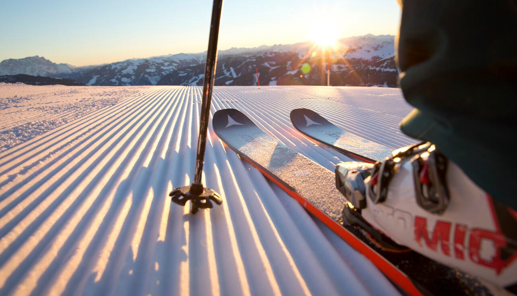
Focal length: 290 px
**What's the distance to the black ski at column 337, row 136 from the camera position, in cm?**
74.0 cm

